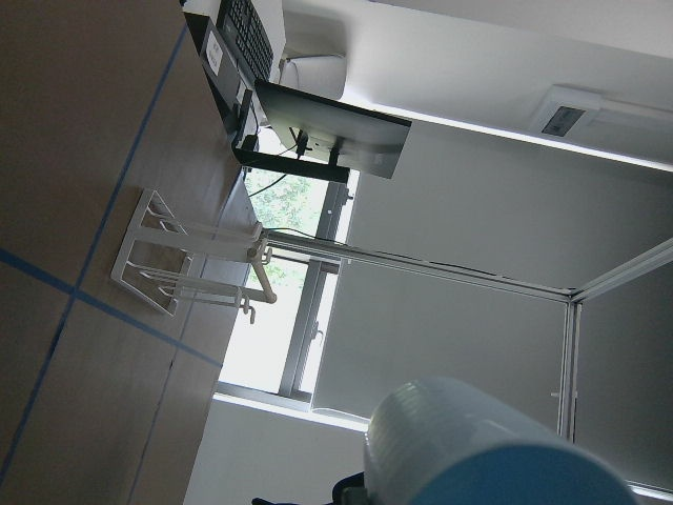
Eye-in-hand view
Query: distance camera pixel (630, 63)
Result: 217.0 cm
Query: Find the distance between pixel (381, 354) and the camera.
Result: 256.1 cm
Query: For the log: distance between pixel (492, 79) and pixel (174, 375)?
Result: 216.2 cm
Query: closer to camera: pixel (201, 106) or pixel (492, 79)?
Result: Pixel (201, 106)
